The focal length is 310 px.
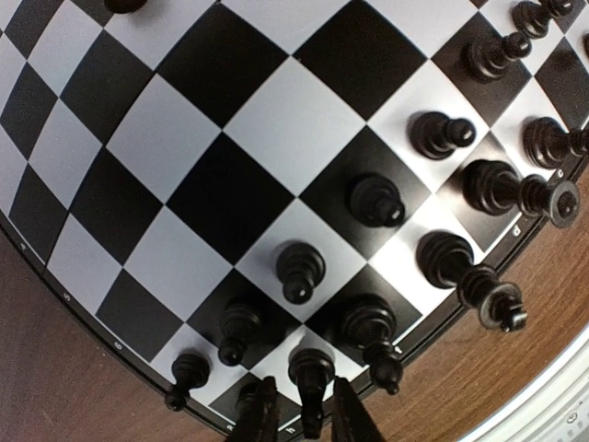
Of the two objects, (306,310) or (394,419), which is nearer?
(306,310)

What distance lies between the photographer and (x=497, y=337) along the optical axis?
128mm

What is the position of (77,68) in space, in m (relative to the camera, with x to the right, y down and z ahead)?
(-0.084, -0.060, 0.084)

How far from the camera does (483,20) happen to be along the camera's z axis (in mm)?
80

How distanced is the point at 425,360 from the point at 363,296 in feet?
0.195

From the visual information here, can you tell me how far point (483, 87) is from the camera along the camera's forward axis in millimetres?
86

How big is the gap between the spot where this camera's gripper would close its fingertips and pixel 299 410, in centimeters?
3.5

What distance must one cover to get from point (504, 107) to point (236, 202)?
0.323 feet

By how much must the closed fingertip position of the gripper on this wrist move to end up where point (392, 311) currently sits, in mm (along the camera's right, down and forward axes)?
(30, -25, 9)

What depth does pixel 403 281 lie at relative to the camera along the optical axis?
0.102 meters

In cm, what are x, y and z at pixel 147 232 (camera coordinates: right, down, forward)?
(-5.4, 0.1, 9.9)

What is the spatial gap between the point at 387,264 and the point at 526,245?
0.195ft

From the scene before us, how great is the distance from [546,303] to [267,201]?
14.7 cm

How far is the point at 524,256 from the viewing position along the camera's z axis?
0.386 ft

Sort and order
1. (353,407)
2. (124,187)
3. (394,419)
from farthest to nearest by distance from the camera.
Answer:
(394,419) > (124,187) > (353,407)

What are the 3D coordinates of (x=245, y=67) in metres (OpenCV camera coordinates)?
(-0.018, -0.050, 0.086)

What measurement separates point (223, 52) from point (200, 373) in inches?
4.49

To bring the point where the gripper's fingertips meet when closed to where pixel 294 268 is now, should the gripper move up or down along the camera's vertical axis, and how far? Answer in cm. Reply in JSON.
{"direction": "up", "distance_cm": 4.2}

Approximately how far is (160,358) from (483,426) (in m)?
0.187

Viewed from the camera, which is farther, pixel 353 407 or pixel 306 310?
pixel 306 310

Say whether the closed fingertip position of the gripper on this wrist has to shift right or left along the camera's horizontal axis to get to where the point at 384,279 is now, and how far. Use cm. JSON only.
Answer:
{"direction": "right", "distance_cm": 2.6}

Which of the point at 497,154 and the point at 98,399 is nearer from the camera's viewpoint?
the point at 497,154

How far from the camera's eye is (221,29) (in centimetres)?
8.2

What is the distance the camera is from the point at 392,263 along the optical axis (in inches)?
3.97

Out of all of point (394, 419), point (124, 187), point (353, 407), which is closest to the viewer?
point (353, 407)

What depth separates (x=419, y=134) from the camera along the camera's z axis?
8.7 centimetres

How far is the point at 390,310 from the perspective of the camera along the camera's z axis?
10.1 centimetres
